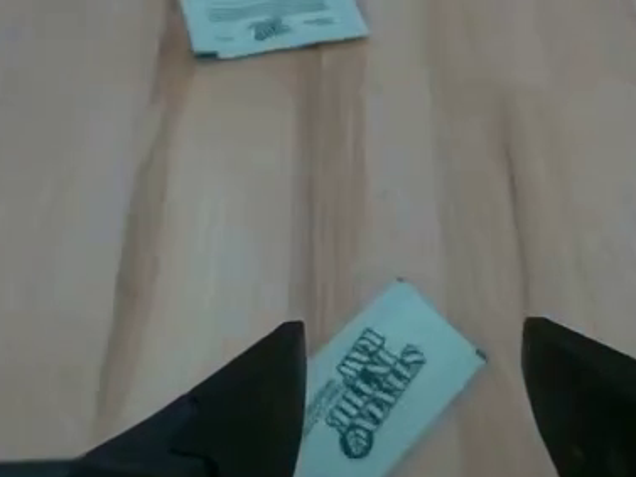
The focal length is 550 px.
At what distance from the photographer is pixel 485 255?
0.539 ft

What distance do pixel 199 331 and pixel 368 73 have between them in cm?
10.5

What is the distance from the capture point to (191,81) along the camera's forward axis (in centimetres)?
18.4

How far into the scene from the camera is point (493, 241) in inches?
6.55

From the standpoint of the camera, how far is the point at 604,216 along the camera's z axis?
0.173m

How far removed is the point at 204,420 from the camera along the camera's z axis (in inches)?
2.67

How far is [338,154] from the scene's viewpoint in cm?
17.6

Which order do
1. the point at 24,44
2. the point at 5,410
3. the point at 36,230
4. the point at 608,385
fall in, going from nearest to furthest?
1. the point at 608,385
2. the point at 5,410
3. the point at 36,230
4. the point at 24,44

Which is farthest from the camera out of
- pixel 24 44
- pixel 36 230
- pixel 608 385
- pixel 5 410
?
pixel 24 44

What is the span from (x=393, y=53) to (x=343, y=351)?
0.111 m

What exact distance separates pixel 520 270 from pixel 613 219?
0.131 feet

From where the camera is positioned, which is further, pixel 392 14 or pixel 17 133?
pixel 392 14

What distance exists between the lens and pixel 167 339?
0.485 ft

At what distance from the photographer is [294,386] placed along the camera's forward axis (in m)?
0.093

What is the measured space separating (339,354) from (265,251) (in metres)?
0.037

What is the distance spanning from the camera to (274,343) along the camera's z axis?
0.095 meters

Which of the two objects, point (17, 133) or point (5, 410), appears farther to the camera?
point (17, 133)

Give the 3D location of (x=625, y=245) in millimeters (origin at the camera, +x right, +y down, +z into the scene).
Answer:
(100, 2, 169)

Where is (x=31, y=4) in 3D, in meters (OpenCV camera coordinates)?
(-0.097, -0.080, 0.194)

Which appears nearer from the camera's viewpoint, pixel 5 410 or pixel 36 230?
pixel 5 410

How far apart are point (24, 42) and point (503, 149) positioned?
163mm

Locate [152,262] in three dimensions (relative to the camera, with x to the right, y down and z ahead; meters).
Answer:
(-0.046, 0.007, 0.157)

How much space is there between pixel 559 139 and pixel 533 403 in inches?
4.66
